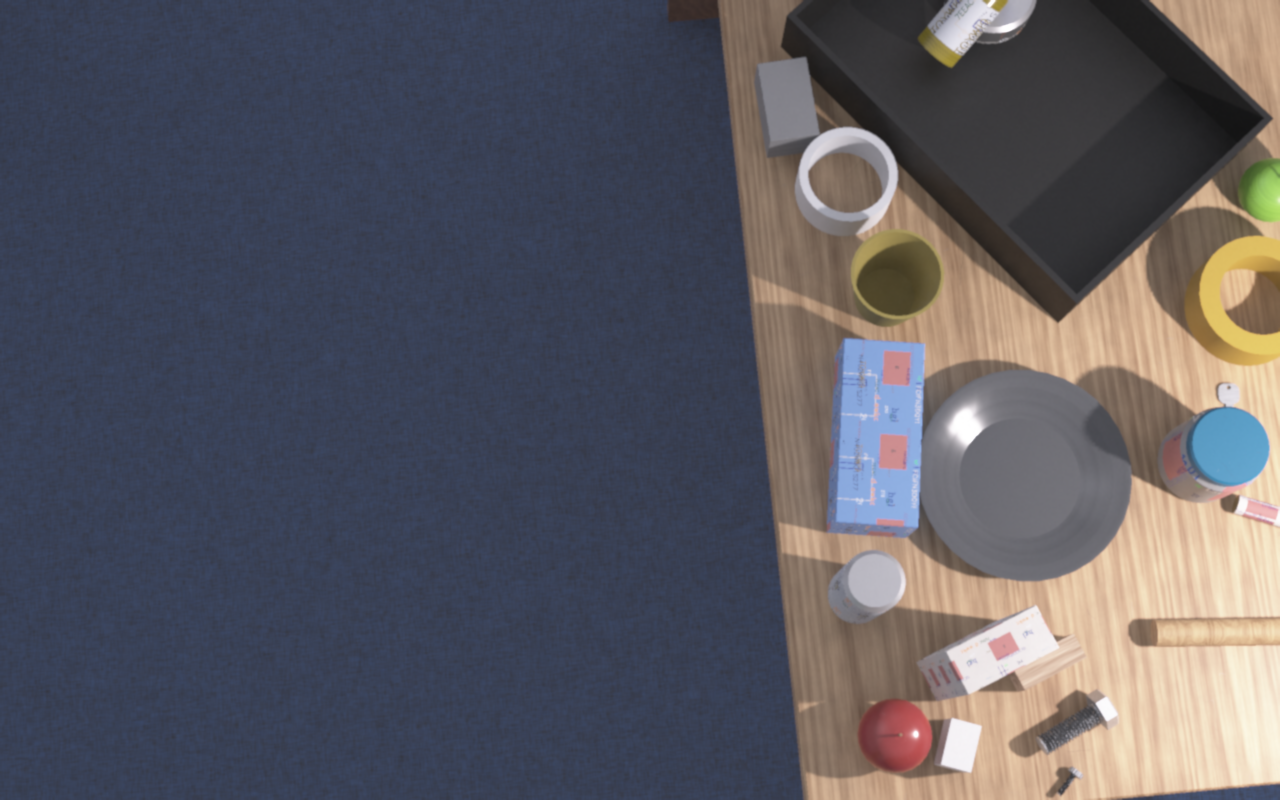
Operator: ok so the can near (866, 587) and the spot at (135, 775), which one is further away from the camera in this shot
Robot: the spot at (135, 775)
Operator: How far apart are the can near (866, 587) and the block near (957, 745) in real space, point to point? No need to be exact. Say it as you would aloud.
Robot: eighteen centimetres
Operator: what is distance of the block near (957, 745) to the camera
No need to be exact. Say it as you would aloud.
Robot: one hundred fifty-eight centimetres
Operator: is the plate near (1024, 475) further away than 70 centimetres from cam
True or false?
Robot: true
